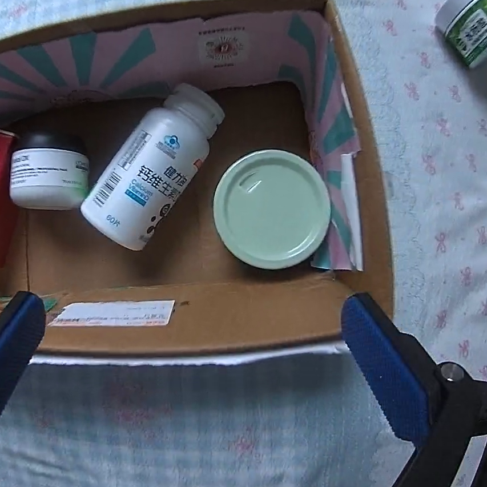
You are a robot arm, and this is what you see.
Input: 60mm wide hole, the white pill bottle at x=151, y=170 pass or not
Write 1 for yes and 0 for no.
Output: 1
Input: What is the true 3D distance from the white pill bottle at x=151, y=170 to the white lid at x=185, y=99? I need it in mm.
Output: 50mm
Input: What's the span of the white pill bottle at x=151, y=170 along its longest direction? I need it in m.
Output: 0.10m
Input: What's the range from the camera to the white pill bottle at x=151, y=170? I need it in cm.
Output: 20cm
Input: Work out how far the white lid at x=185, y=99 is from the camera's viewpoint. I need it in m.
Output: 0.21m
